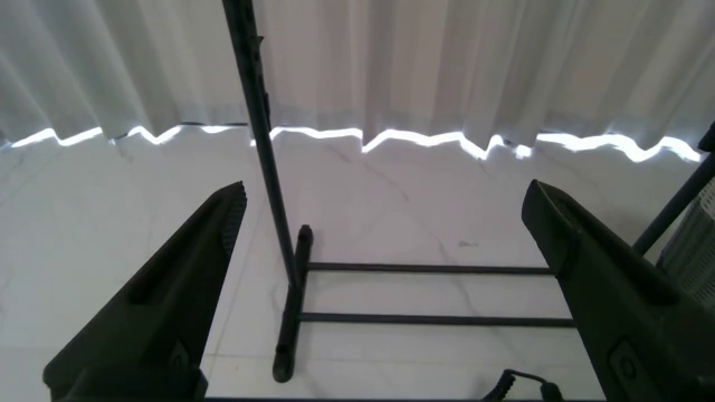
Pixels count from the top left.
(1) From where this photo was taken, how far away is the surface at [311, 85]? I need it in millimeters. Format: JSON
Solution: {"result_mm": 1297}
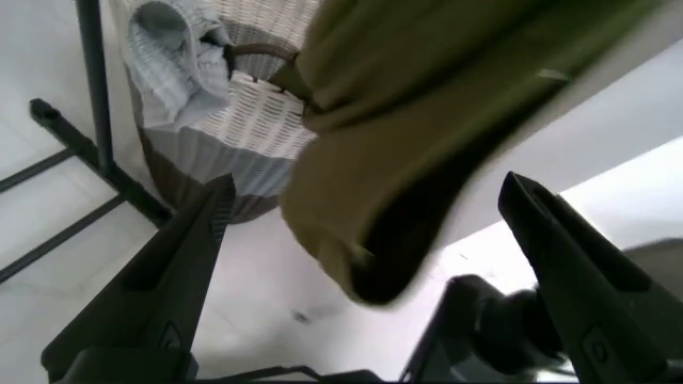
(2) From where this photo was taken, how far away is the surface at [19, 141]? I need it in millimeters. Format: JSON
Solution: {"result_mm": 696}
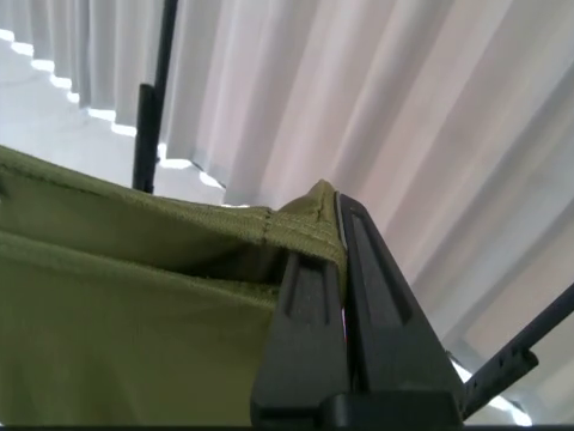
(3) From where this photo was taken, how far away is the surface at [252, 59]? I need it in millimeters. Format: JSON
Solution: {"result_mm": 1390}
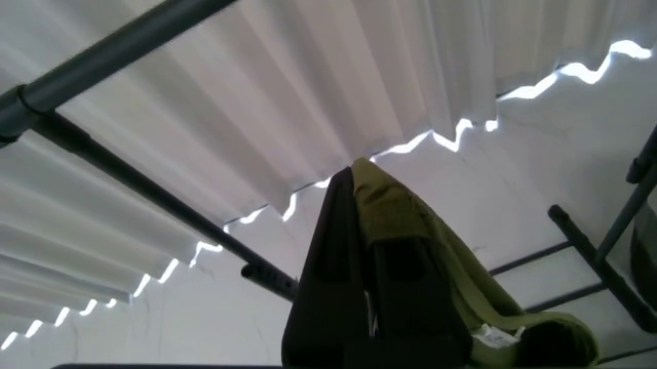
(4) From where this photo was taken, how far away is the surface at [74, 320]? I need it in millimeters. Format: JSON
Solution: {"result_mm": 1766}
